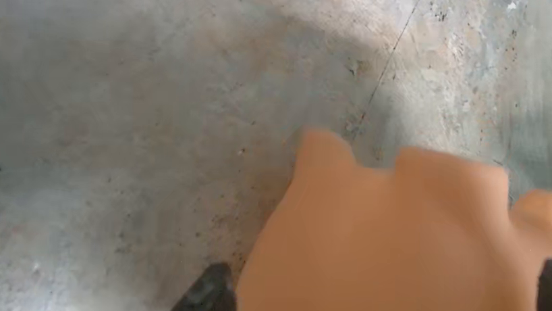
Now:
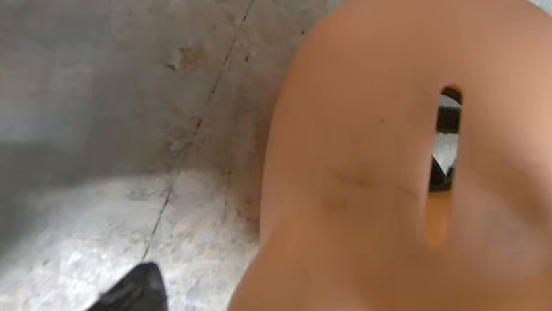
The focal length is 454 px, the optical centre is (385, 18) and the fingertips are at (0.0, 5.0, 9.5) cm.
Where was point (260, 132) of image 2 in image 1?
[399, 134]
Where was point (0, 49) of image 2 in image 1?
[276, 40]
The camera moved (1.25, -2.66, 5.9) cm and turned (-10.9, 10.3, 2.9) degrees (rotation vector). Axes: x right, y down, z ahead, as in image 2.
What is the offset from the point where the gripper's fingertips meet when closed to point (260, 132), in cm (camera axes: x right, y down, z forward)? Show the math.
Same point in image 1: (399, 134)
Lens distortion: small
Corrected for the turn = (399, 134) rotated by (10.9, -10.3, -2.9) degrees = (321, 47)
Shift in y = 47 − 132 = -85 px
Pixels from centre = 47 − 18 = 29 px
Depth = (focal length × move down − pixels from centre × move ahead) ÷ shift = (454 × (-2.66) − 29 × 5.9) ÷ (-85) = (-1207.64 − 171.1) ÷ (-85) = -1378.74 ÷ (-85) = 16.2 cm
Right of the camera ≈ -4.4 cm
Down from the camera ≈ 3.8 cm
From the fingertips = (right, down, depth) − fingertips = (-4.4, 3.8, 16.2) − (0.0, 5.0, 9.5) = (-4.4, -1.2, 6.7) cm
Would the fingertips close on that exact spot? no
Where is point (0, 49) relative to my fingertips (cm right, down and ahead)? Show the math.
Same point in image 1: (276, 40)
Lens distortion: small
Corrected for the turn = (276, 40) rotated by (10.9, -10.3, -2.9) degrees = (182, -40)
Shift in x = 182 − 0 = 182 px
Pixels from centre = 182 − 385 = -203 px
Depth = (focal length × move right − pixels from centre × move ahead) ÷ shift = (454 × 1.25 − (-203) × 5.9) ÷ 182 = (567.5 − (-1197.7)) ÷ 182 = 1765.2 ÷ 182 = 9.7 cm
Right of the camera = (x − centre x) × depth ÷ focal length = (0 − 385) × 9.7 ÷ 454 = -8.2 cm
Down from the camera = (y − centre y) × depth ÷ focal length = (49 − 18) × 9.7 ÷ 454 = 0.7 cm
From the fingertips = (right, down, depth) − fingertips = (-8.2, 0.7, 9.7) − (0.0, 5.0, 9.5) = (-8.2, -4.3, 0.2) cm
Would the fingertips close on that exact spot? no
